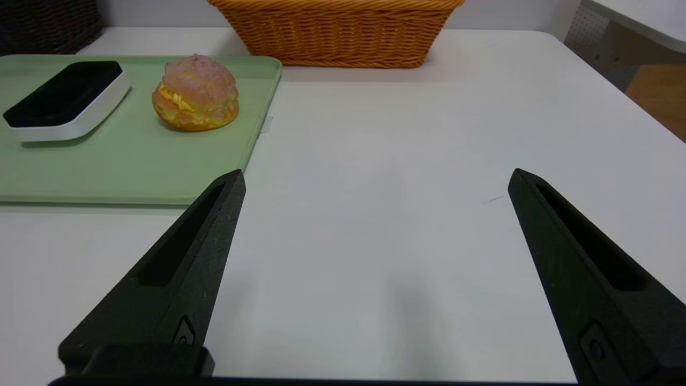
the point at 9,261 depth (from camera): 8.8 in
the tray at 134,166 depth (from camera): 11.8 in
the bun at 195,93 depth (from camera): 12.4 in
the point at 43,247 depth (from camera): 9.2 in
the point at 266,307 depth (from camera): 8.0 in
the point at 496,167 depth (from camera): 11.9 in
